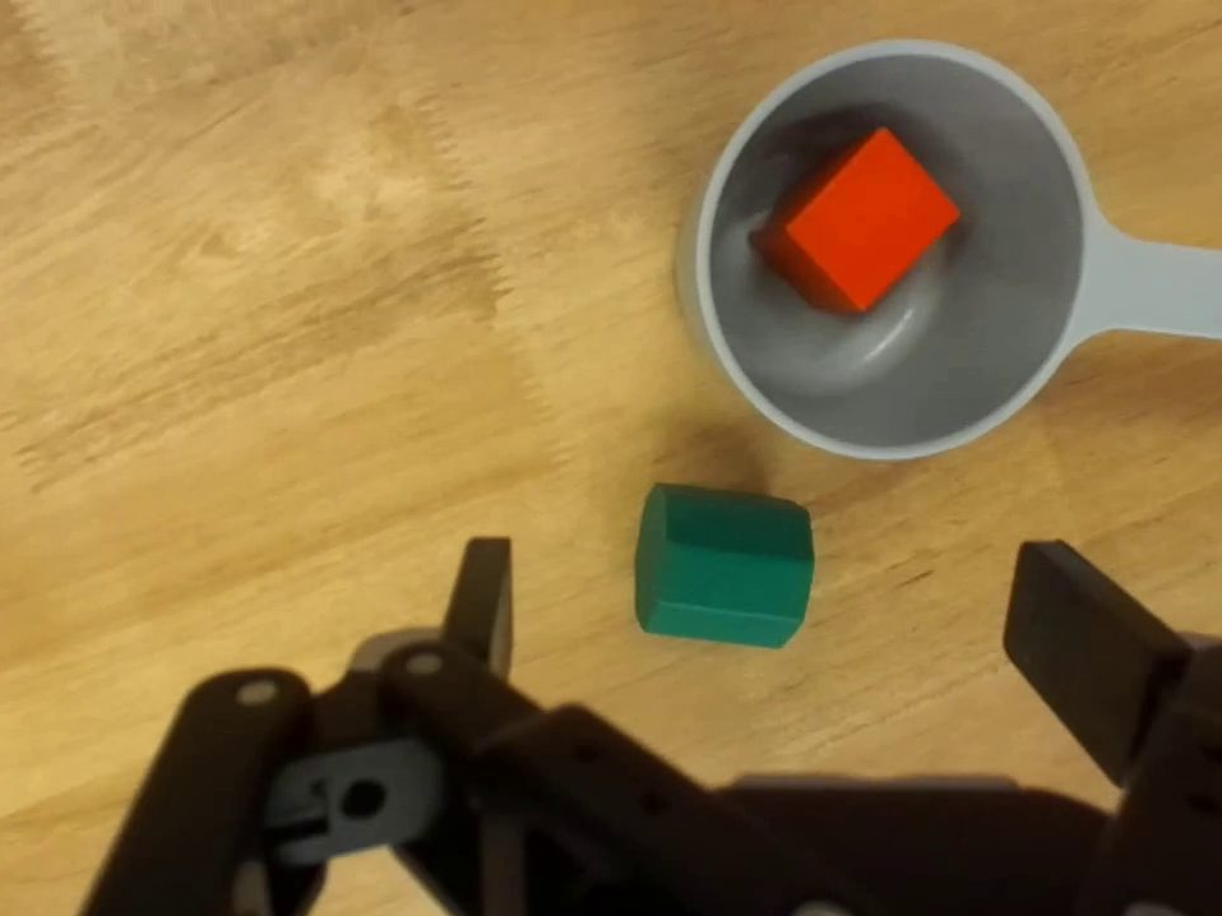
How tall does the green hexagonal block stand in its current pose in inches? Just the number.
1.5
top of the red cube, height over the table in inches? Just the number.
1.5
